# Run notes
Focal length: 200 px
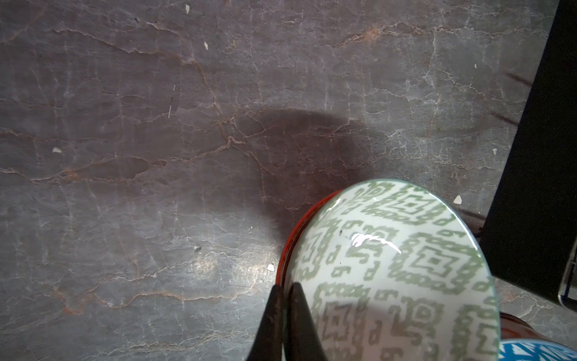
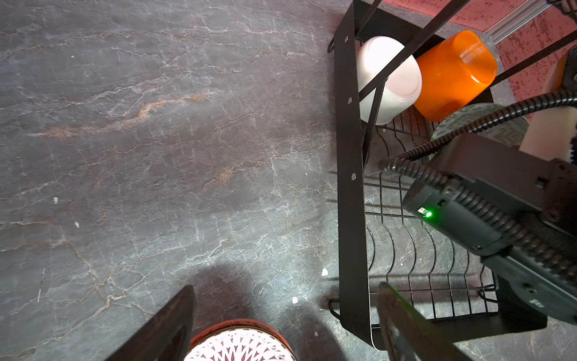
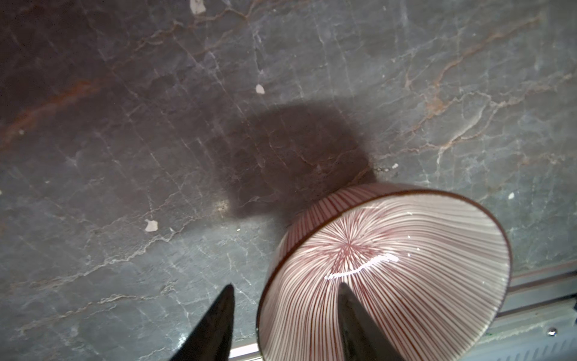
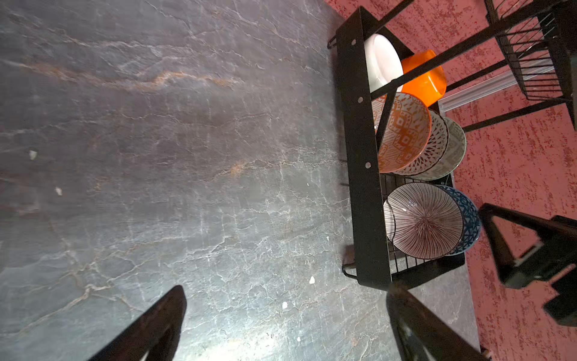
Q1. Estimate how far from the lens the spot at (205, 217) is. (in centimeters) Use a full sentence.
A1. The distance from the camera to the spot at (205, 217) is 20.9cm.

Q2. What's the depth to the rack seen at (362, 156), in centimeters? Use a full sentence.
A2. From where the picture was taken, the rack seen at (362, 156) is about 29.2cm away.

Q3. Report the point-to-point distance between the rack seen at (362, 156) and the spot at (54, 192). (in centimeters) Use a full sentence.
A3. In the real scene, the rack seen at (362, 156) and the spot at (54, 192) are separated by 31.9cm, point to point.

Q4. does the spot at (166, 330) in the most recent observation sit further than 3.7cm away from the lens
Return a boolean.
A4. True

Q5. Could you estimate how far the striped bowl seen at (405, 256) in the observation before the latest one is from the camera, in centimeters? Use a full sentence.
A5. The depth at the striped bowl seen at (405, 256) in the observation before the latest one is 12.3cm.

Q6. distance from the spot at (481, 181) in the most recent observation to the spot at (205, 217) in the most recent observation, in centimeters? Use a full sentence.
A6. The segment joining the spot at (481, 181) in the most recent observation and the spot at (205, 217) in the most recent observation has a length of 82.5cm.

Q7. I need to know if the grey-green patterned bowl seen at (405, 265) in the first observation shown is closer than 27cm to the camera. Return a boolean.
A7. True

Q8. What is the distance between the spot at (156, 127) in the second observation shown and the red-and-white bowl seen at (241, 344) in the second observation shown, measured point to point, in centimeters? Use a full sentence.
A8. In the real scene, the spot at (156, 127) in the second observation shown and the red-and-white bowl seen at (241, 344) in the second observation shown are separated by 22.4cm, point to point.

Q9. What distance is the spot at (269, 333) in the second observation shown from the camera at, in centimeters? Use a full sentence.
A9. The depth at the spot at (269, 333) in the second observation shown is 16.3cm.

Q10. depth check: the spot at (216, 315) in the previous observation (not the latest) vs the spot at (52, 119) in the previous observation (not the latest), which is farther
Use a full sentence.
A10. Seen from the camera, of the spot at (216, 315) in the previous observation (not the latest) and the spot at (52, 119) in the previous observation (not the latest) the further one is the spot at (52, 119) in the previous observation (not the latest).

